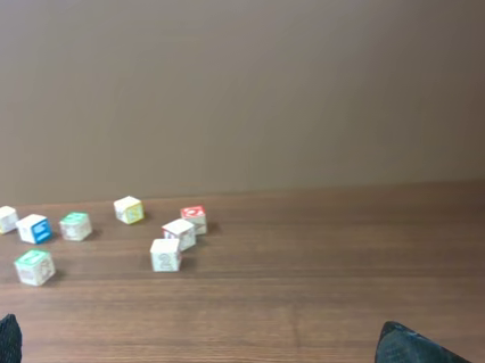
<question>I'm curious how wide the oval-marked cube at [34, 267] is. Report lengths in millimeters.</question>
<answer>40 mm</answer>
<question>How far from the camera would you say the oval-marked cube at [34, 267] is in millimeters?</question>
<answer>426 mm</answer>
